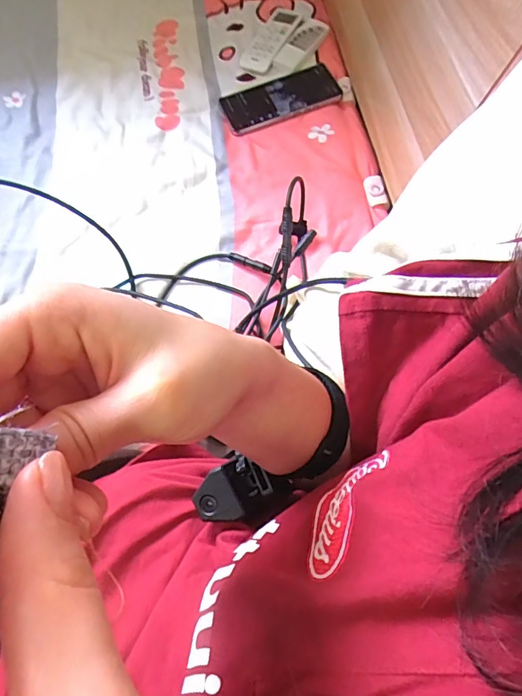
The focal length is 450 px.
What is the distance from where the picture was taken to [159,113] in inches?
25.73

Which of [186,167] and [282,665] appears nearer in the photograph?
[282,665]

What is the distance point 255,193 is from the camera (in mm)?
581

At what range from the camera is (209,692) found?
0.169m

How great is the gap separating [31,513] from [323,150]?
1.991 feet

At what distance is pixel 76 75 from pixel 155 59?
0.401 ft

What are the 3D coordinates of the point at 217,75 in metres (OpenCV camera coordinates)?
(-0.066, -0.412, 0.690)

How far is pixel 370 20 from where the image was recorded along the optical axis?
0.608 metres

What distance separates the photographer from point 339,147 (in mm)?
602

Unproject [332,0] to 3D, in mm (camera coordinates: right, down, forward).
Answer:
(112, -546, 721)

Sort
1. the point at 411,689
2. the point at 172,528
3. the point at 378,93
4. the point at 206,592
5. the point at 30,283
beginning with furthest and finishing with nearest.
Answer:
the point at 378,93
the point at 30,283
the point at 172,528
the point at 206,592
the point at 411,689

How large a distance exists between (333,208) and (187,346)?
0.463 metres

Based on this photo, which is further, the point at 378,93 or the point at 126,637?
the point at 378,93

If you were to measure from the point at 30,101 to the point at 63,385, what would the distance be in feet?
2.293

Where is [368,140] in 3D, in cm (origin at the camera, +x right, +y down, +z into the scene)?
(14.2, -27.4, 60.5)

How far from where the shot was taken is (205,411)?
0.480 ft

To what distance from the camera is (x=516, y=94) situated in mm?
301

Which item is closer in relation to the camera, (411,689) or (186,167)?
(411,689)

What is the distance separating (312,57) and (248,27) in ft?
0.394

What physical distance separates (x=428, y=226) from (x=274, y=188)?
0.859 feet

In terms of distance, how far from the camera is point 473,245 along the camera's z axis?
38.8 cm

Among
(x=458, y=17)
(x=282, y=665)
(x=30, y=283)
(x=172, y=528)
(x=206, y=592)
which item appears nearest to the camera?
(x=282, y=665)

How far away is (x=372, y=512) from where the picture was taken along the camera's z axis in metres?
0.171
